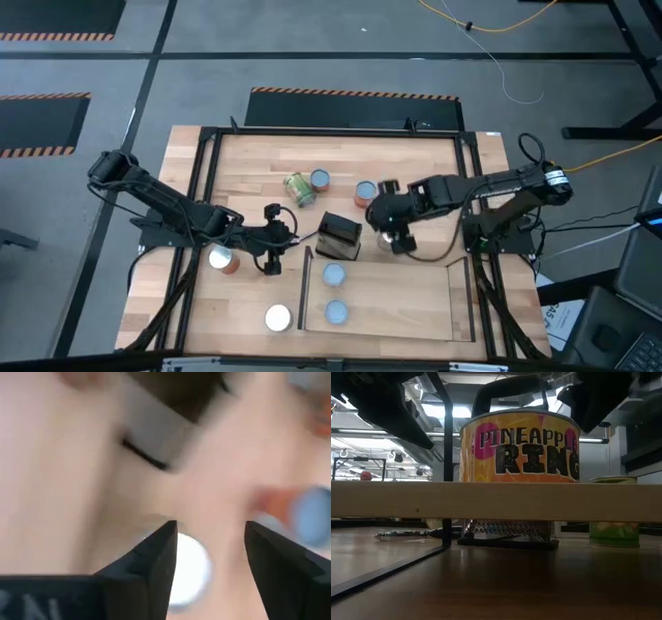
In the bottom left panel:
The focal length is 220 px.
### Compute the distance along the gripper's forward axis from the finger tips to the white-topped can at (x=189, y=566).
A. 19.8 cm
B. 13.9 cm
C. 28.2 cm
B.

